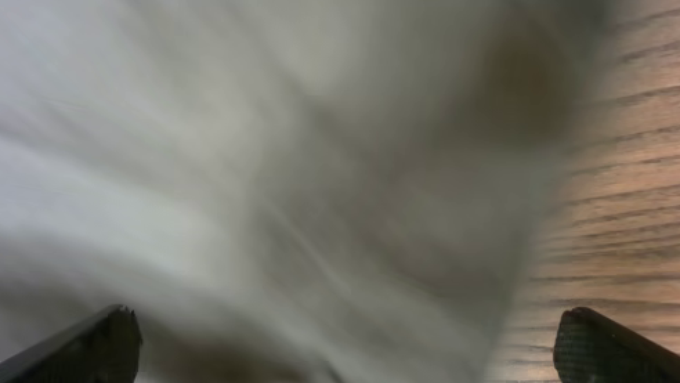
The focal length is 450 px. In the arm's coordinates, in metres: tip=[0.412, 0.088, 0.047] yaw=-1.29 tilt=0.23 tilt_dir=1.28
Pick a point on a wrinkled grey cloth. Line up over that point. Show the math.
Wrinkled grey cloth: at (242, 104)
Where the gripper would land: (379, 224)
Error right in the picture ≈ -0.046 m
Error up in the picture ≈ 0.037 m
Picture right, in the arm's axes = (cos(yaw), sin(yaw)) = (cos(-1.29), sin(-1.29)) = (0.277, -0.961)
Picture up, in the arm's axes = (-sin(yaw), cos(yaw)) = (0.961, 0.277)
Move = error right * picture right + error up * picture up = -0.046 * (0.277, -0.961) + 0.037 * (0.961, 0.277) = (0.023, 0.054) m
New position = tip + move = (0.412, 0.088) + (0.023, 0.054) = (0.435, 0.142) m
Distance to move = sqrt(0.023^2 + 0.054^2) = 0.059 m
Lined up before moving (within 0.02 m)? 0.059 >= 0.02, so no
